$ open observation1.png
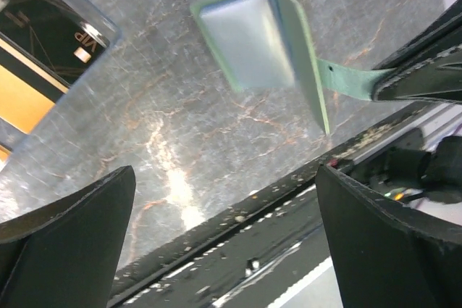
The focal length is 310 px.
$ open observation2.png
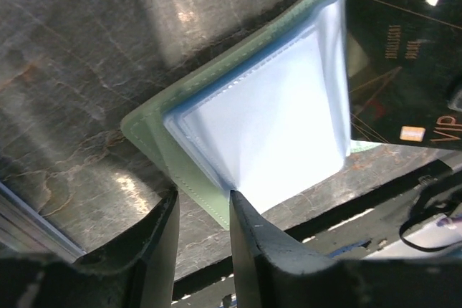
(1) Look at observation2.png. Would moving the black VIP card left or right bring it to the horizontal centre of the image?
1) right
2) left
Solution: 2)
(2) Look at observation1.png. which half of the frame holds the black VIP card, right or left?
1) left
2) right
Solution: 1)
